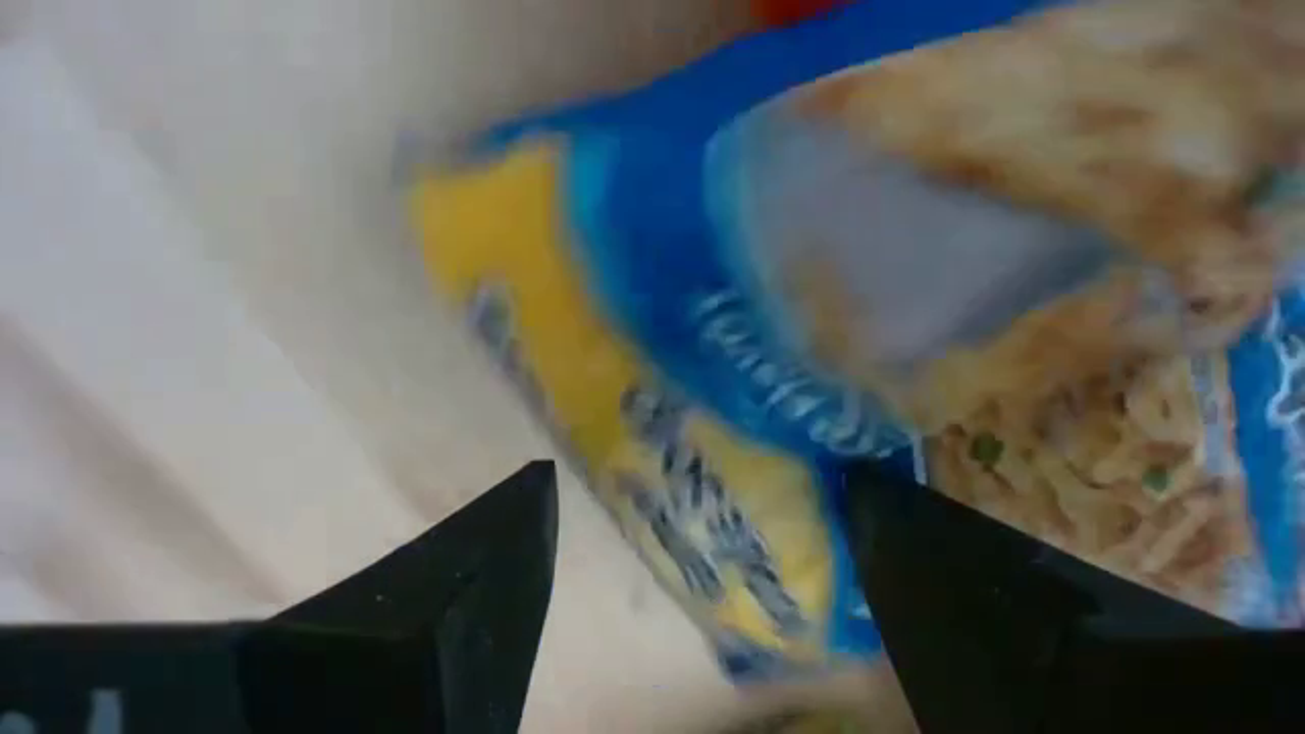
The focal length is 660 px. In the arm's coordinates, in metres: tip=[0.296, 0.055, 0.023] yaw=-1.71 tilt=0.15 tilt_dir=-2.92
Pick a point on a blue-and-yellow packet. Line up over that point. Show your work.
Blue-and-yellow packet: pixel (816, 347)
Spot straight below the gripper: (712, 482)
Offset right in the picture ≈ 0.015 m
Offset up in the picture ≈ 0.023 m
Picture right, in the arm's axes = (cos(yaw), sin(yaw)) = (cos(-1.71), sin(-1.71)) = (-0.139, -0.990)
Picture up, in the arm's axes = (-sin(yaw), cos(yaw)) = (0.990, -0.139)
Move = offset right × picture right + offset up × picture up = 0.015 × (-0.139, -0.990) + 0.023 × (0.990, -0.139) = (0.021, -0.018) m
Target = tip + move = (0.296, 0.055) + (0.021, -0.018) = (0.317, 0.037) m
Distance to move = √(0.021² + (-0.018)²) = 0.028 m
Lined up before moving (within 0.02 m)? 0.028 ≥ 0.02, so no
